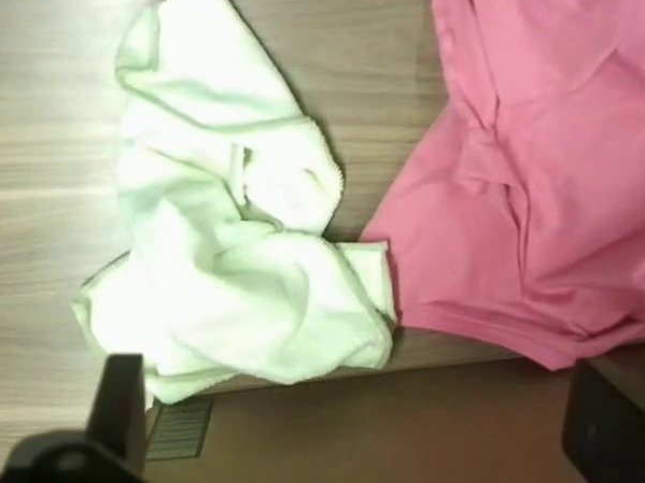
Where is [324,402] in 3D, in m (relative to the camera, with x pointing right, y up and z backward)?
(0.001, -0.105, -0.514)

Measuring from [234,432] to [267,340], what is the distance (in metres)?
0.07

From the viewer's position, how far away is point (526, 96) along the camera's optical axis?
47.8cm

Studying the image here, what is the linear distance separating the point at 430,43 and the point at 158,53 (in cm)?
15.9

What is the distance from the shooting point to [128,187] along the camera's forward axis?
19.17 inches

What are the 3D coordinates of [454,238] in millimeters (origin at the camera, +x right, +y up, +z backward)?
(80, 2, -509)

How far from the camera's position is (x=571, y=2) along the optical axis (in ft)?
1.43

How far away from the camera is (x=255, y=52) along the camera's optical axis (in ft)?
1.53

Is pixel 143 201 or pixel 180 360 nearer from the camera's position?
pixel 143 201

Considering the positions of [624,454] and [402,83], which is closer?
[624,454]

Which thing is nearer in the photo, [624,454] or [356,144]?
[624,454]

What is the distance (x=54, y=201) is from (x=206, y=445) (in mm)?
188

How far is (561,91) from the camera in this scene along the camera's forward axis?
0.47 metres

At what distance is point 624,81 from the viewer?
1.573 ft

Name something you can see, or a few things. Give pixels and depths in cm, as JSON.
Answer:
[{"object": "cream-white towel", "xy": [227, 238], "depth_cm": 46.4}, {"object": "crumpled pink t-shirt", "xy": [626, 99], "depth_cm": 48.6}]

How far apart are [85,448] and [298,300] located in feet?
1.22

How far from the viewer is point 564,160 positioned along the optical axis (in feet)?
1.62

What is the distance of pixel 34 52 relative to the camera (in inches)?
18.85
